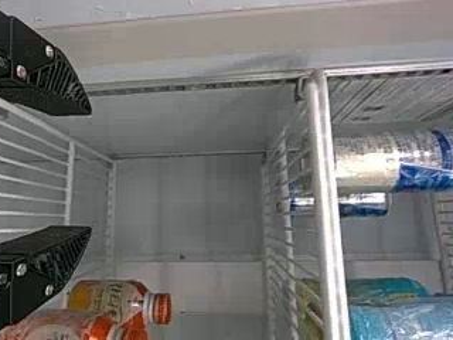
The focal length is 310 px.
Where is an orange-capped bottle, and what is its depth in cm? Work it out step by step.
Position in the image: (118, 299)
Edge pixels: (68, 304), (170, 304)
Apparent size = 170 − 68 = 102 px
Real size ≈ 12.9 cm
Distance = focal length × real size / apparent size = 310 × 12.9 / 102 = 39.2 cm
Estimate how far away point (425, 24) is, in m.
0.201
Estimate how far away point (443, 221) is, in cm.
48.9
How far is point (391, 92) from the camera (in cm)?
30.3
